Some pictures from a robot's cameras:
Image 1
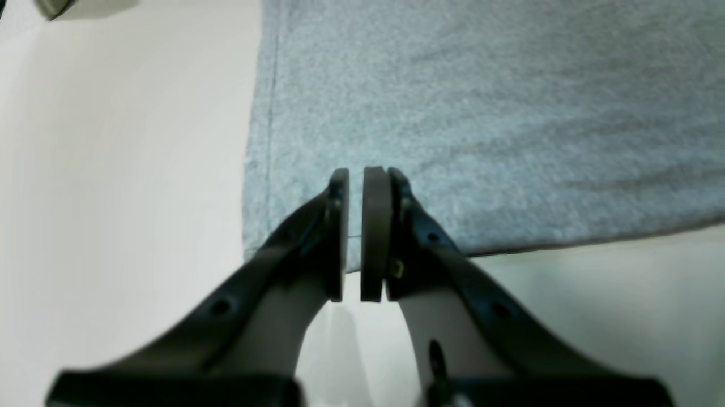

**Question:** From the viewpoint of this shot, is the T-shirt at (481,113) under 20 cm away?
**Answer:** no

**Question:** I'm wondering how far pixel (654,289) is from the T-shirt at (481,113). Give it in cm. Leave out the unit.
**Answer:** 15.8

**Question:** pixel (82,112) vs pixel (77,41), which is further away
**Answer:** pixel (77,41)

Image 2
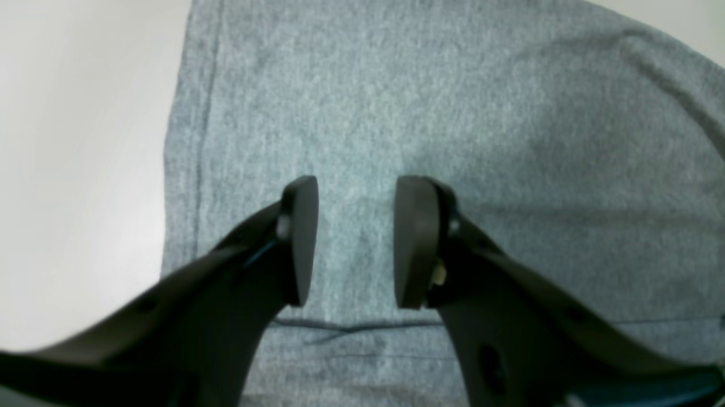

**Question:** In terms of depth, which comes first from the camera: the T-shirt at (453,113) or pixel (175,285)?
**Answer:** pixel (175,285)

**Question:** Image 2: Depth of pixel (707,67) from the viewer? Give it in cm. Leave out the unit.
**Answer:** 20.9

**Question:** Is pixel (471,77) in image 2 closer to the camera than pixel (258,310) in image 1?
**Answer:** no

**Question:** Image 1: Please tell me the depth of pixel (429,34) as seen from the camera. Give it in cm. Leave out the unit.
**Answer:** 30.0

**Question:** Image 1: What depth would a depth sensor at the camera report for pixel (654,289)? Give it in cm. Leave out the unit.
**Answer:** 17.1

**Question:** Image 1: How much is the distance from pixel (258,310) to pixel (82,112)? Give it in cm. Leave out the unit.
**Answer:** 32.4

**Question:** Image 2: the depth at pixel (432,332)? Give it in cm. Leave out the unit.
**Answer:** 19.3

